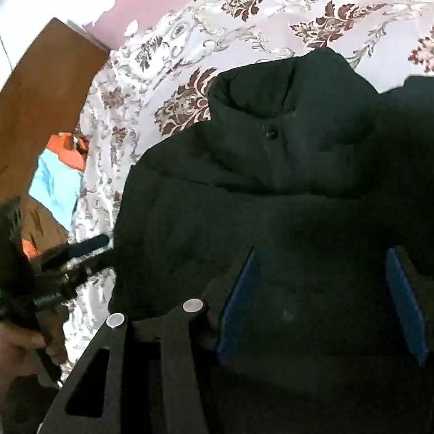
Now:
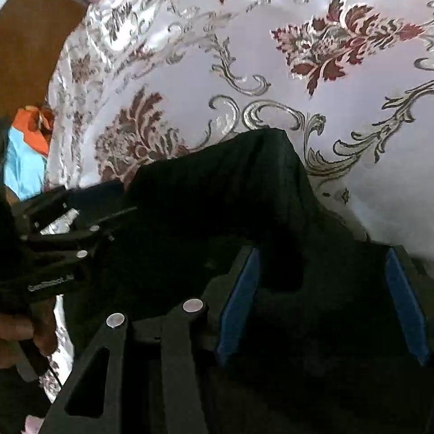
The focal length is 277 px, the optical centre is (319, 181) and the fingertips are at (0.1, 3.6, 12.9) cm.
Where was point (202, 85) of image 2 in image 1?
[247, 57]
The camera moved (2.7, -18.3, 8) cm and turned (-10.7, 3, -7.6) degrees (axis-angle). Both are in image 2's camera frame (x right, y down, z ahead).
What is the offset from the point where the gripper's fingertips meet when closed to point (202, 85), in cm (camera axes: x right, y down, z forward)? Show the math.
In image 1: (247, 57)
Lens distortion: too large to triangulate
Depth ~ 28.0 cm
Right of the camera ~ -13.3 cm
Down from the camera ~ -10.9 cm
From the fingertips = (right, down, depth) - fingertips = (-13.3, -10.9, 28.0) - (0.1, 3.6, 12.9) = (-13.4, -14.5, 15.1) cm
Between the fingers? no
